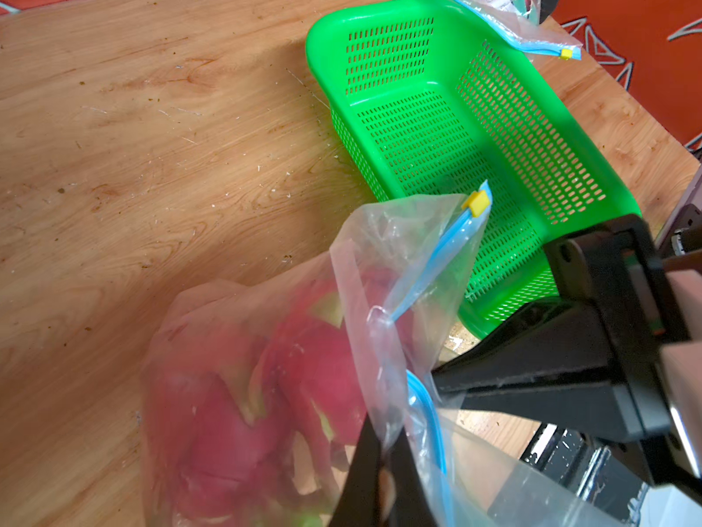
I'm trying to tell which is farther from the camera, point (500, 442) or point (252, 128).
point (252, 128)
